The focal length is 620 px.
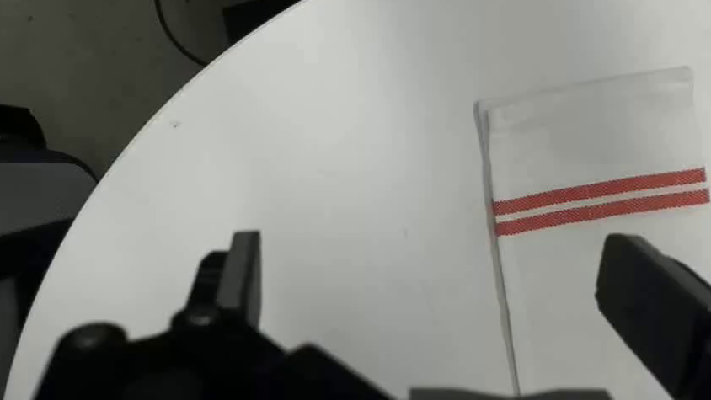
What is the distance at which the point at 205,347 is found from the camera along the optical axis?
10.7cm

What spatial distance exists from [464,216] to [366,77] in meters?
0.121

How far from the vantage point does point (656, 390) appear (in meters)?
0.450

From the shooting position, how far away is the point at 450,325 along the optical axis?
1.479ft

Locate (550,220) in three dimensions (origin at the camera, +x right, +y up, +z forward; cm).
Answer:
(13.6, -1.4, 44.3)

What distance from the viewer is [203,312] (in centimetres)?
11.4

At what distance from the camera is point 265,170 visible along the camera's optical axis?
445 millimetres

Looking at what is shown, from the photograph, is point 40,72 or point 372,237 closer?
point 372,237

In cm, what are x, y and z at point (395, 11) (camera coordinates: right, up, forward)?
(2.8, 13.3, 43.5)

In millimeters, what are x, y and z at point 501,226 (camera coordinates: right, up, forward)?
(102, -18, 445)

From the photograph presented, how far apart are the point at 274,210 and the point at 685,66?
299mm

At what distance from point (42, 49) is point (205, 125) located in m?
0.985

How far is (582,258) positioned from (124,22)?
1081 mm

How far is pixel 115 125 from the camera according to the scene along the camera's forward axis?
124.7 cm

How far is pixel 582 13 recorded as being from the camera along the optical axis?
0.433 meters

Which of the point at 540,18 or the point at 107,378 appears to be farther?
the point at 540,18

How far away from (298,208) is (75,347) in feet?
1.133

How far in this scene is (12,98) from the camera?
48.79 inches

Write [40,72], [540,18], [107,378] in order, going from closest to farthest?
[107,378] < [540,18] < [40,72]

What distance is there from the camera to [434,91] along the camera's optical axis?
439mm

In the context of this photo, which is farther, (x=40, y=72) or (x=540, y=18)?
(x=40, y=72)

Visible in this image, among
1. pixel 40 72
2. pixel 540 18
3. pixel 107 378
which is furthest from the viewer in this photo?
pixel 40 72

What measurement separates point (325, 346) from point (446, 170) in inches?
6.09
